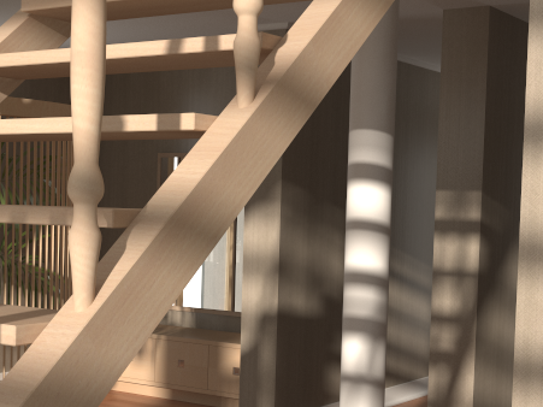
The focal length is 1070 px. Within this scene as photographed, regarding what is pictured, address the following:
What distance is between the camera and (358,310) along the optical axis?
476 centimetres

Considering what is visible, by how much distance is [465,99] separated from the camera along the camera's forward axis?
558 cm

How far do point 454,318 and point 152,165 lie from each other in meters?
3.19

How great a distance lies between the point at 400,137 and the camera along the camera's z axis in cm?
746

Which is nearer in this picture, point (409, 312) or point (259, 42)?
point (259, 42)

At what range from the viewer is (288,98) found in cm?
200

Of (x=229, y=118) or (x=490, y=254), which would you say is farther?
(x=490, y=254)

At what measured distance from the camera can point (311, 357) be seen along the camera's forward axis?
6506 mm

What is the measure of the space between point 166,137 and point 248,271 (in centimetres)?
419

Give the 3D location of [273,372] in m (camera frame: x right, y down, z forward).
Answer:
(0.01, 0.98, 6.16)

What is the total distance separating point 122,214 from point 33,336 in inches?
10.5

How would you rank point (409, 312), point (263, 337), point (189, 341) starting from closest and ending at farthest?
point (263, 337)
point (189, 341)
point (409, 312)

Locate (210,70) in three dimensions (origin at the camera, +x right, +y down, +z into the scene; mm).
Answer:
(-446, -956, 7761)

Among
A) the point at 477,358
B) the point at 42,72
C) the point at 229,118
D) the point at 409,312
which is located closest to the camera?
the point at 229,118

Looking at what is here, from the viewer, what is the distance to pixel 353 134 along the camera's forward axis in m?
4.80

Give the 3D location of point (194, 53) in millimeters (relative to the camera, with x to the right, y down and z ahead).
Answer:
(-154, -298, 2144)

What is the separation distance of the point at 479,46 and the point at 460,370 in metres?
1.66

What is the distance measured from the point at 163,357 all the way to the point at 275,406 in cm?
132

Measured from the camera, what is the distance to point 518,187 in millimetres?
5973

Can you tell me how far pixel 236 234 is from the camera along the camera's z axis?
7.60 metres

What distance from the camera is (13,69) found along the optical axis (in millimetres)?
2459

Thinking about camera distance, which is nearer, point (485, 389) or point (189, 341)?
point (485, 389)

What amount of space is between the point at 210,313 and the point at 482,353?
2598 millimetres
